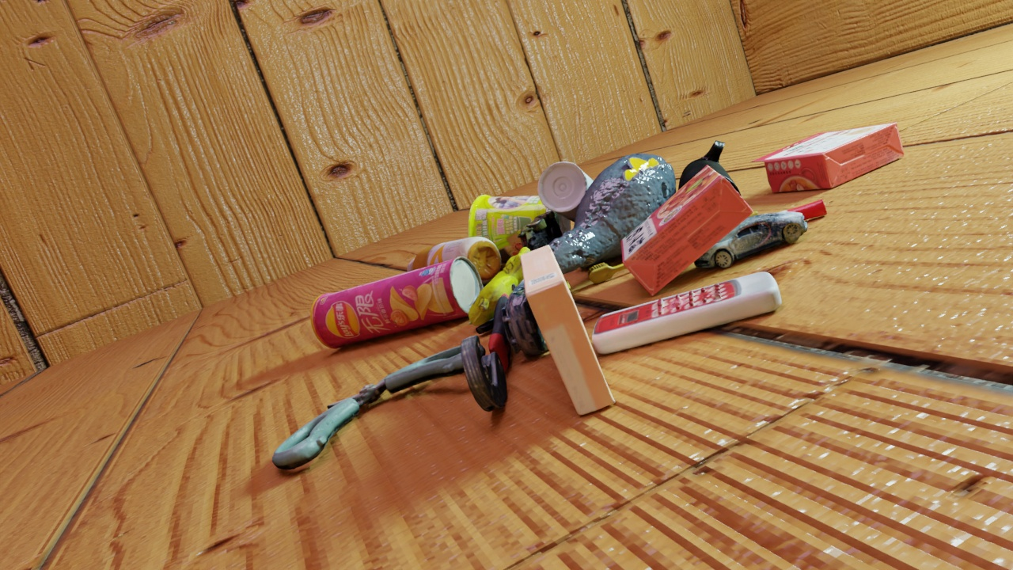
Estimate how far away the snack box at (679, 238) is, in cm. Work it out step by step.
Edge pixels: (629, 271), (732, 186)
True size: about 12.6 cm
Apparent size = sqrt((732 - 629)^2 + (271 - 186)^2) = 134 px
Focal length: about 730 px
Distance from the camera = focal length * true size / apparent size = 730 * 12.6 / 134 = 68.6 cm
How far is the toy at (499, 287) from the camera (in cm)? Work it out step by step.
Edge pixels: (529, 249), (471, 323)
True size: about 9.8 cm
Apparent size = sqrt((529 - 471)^2 + (323 - 249)^2) = 94 px
Distance from the camera = focal length * true size / apparent size = 730 * 9.8 / 94 = 76.1 cm
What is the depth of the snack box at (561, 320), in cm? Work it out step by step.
Edge pixels: (530, 251), (597, 411)
True size: about 12.0 cm
Apparent size = sqrt((597 - 530)^2 + (411 - 251)^2) = 173 px
Distance from the camera = focal length * true size / apparent size = 730 * 12.0 / 173 = 50.6 cm
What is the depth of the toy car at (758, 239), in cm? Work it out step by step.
Edge pixels: (694, 263), (807, 222)
True size: about 11.0 cm
Apparent size = sqrt((807 - 694)^2 + (263 - 222)^2) = 120 px
Distance from the camera = focal length * true size / apparent size = 730 * 11.0 / 120 = 66.9 cm
